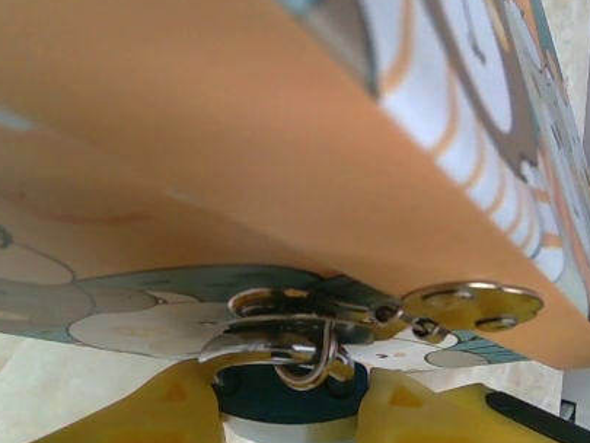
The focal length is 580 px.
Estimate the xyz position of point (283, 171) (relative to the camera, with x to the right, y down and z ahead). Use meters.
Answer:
(-0.001, -0.004, 0.042)

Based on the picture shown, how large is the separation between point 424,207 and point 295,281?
23 mm

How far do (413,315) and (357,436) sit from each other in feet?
0.054

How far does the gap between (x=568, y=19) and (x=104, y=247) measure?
1.672 ft

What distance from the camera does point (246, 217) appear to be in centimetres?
5.0

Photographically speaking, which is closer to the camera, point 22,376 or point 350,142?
point 350,142

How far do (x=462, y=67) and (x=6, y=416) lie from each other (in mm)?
131

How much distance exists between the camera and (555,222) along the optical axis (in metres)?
0.061

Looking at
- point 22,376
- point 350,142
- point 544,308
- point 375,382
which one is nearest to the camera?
point 350,142

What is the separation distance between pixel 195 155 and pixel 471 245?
0.026 meters

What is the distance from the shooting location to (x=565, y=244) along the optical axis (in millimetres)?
63

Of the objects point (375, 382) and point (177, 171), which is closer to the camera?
point (177, 171)

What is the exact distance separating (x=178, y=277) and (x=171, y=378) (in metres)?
0.026

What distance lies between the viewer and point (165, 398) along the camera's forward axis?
3.19 inches

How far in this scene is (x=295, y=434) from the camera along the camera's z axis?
0.088 meters

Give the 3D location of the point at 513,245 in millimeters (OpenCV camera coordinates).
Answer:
(20, 2, 52)

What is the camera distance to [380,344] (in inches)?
3.70

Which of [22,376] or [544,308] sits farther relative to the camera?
[22,376]

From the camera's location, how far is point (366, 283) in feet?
0.208

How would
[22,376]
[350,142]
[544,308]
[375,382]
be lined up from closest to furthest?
[350,142] < [544,308] < [375,382] < [22,376]

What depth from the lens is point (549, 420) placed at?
0.131m

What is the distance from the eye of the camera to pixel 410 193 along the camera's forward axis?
1.74 inches

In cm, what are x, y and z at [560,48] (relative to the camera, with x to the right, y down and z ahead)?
(21.5, -14.0, 45.9)
